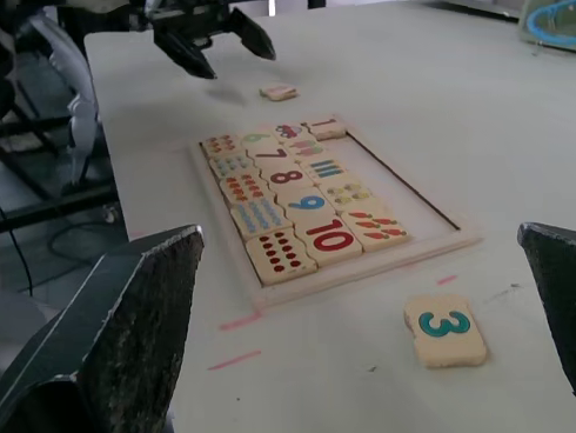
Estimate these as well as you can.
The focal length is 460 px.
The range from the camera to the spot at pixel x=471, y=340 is 7 in.
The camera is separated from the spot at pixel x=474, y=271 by 9 in.
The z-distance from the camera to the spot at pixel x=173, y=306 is 3 in.
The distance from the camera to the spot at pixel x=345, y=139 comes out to 14 in.
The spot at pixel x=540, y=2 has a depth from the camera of 22 in.
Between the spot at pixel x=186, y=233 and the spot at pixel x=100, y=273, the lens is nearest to the spot at pixel x=100, y=273.
